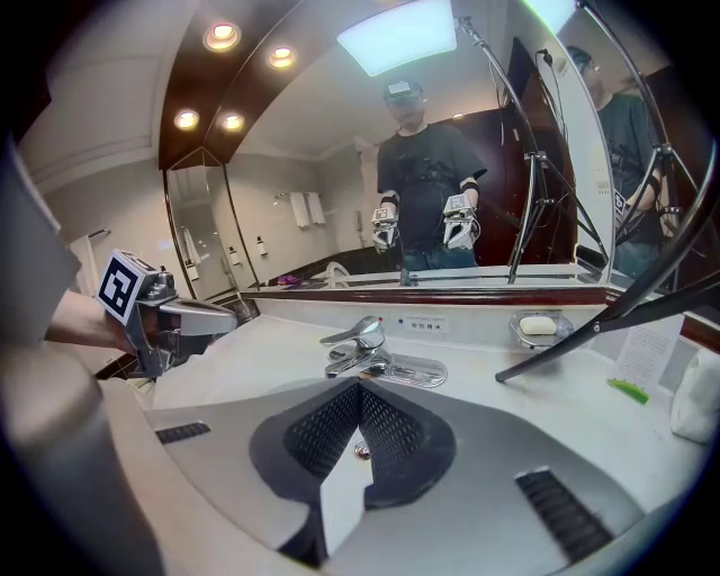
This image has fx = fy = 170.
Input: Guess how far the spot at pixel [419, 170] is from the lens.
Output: 676 mm.
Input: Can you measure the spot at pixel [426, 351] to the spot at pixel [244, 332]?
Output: 742 mm.
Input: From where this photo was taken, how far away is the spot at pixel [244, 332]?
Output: 666 mm.
